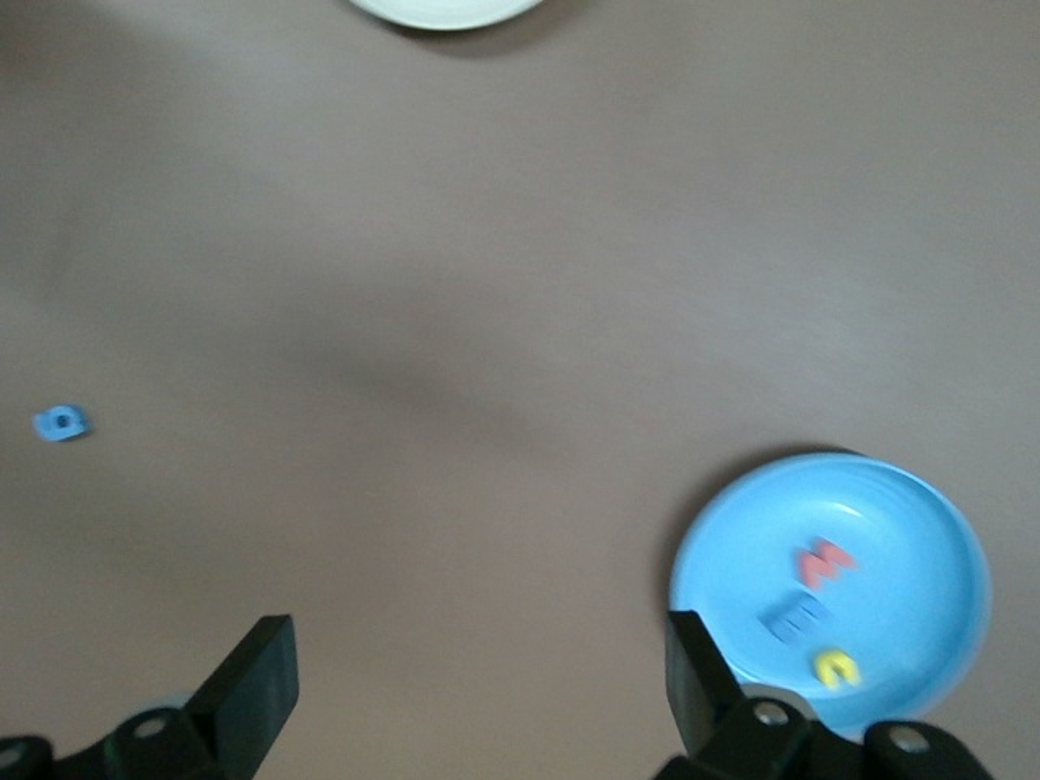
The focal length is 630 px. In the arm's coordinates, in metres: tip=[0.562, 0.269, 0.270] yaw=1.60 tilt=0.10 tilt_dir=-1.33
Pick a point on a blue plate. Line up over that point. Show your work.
Blue plate: pixel (832, 572)
Spot straight below the gripper: (544, 424)
Offset right in the picture ~ 0.195 m
Offset up in the picture ~ -0.100 m
Picture right, in the arm's axes = (cos(yaw), sin(yaw)) = (cos(1.60), sin(1.60)) = (-0.029, 1.000)
Picture up, in the arm's axes = (-sin(yaw), cos(yaw)) = (-1.000, -0.029)
Move = offset right * picture right + offset up * picture up = 0.195 * (-0.029, 1.000) + (-0.100) * (-1.000, -0.029) = (0.094, 0.198) m
Target = tip + move = (0.562, 0.269) + (0.094, 0.198) = (0.656, 0.467) m
Length of the move = sqrt(0.094**2 + 0.198**2) = 0.219 m
Lined up to begin with (within 0.02 m)? 0.219 >= 0.02, so no
